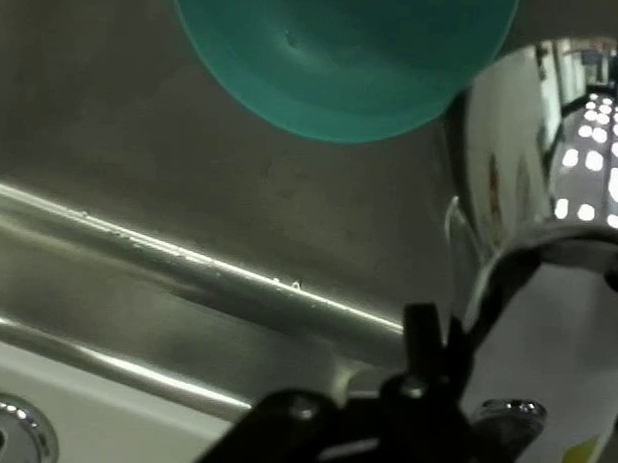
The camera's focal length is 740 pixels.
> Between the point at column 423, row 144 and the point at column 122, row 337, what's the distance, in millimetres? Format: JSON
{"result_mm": 205}
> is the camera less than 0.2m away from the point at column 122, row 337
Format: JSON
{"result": false}
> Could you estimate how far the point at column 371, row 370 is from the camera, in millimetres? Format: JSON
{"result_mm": 447}
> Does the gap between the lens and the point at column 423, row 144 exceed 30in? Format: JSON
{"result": false}
